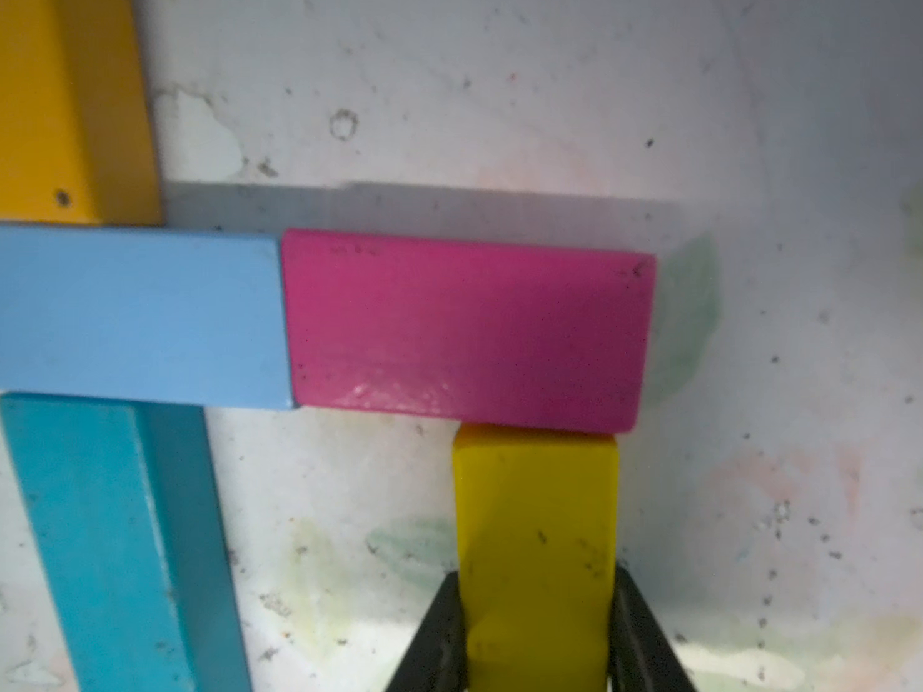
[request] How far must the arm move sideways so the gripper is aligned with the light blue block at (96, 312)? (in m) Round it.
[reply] Left 0.07 meters
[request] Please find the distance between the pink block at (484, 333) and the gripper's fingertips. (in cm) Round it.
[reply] About 6 centimeters
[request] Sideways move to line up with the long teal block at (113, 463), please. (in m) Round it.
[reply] Left 0.08 meters
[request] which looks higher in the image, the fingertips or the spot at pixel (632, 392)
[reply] The spot at pixel (632, 392)
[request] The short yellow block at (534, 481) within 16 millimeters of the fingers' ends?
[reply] No
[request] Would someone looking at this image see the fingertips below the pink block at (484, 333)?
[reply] Yes
